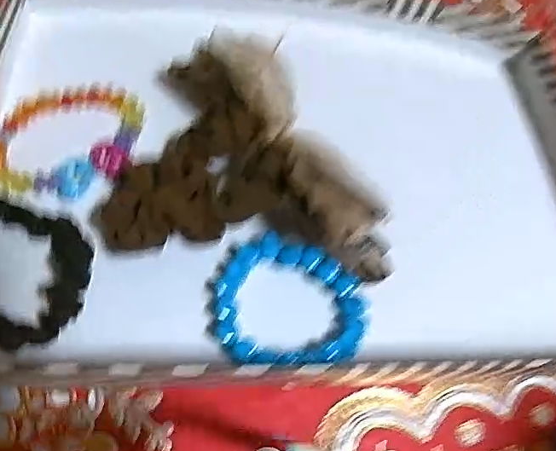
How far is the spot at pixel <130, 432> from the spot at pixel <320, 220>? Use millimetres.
~111 mm
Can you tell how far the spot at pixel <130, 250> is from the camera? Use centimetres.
~20.8 cm
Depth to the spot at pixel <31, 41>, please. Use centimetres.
~26.6 cm
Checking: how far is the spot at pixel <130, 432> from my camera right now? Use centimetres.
~18.1 cm
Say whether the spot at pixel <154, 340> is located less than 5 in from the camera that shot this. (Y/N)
N
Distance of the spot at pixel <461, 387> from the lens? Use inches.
~8.6 in
